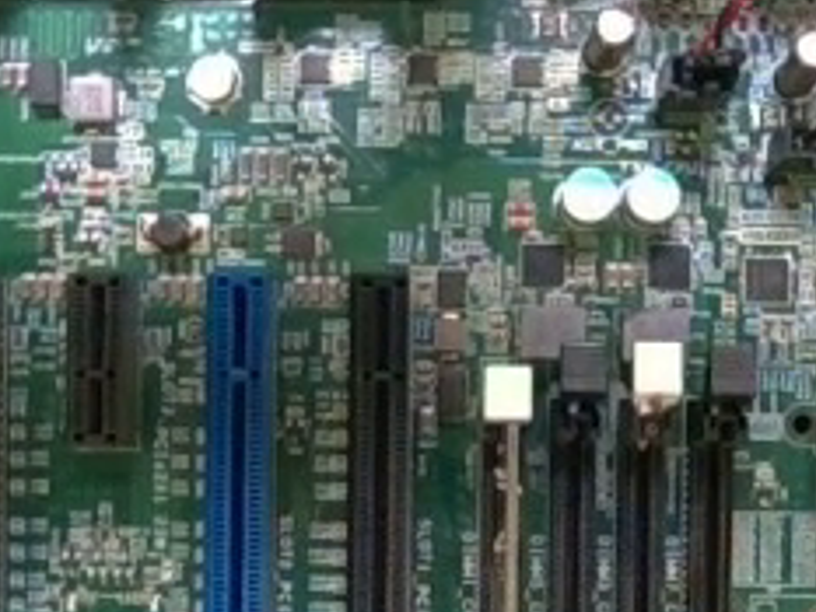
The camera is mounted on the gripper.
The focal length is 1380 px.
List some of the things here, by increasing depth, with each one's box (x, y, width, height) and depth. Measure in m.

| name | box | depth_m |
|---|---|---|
| cylindrical capacitor | [581, 7, 60, 70] | 0.197 |
| black RAM slot | [67, 269, 77, 182] | 0.200 |

